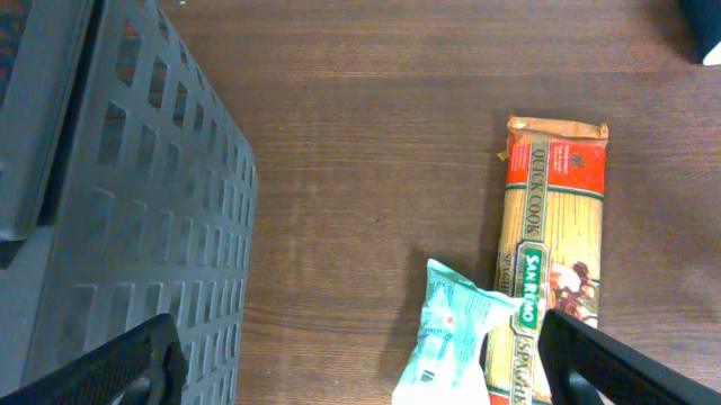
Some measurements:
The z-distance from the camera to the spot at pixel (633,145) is 36.3 cm.
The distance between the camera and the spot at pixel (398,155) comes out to 38.1 cm.
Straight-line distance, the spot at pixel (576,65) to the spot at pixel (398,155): 21.4 cm.
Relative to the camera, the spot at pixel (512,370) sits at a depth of 30.3 cm.
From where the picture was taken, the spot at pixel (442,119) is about 38.5 cm away.
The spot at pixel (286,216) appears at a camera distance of 37.6 cm.
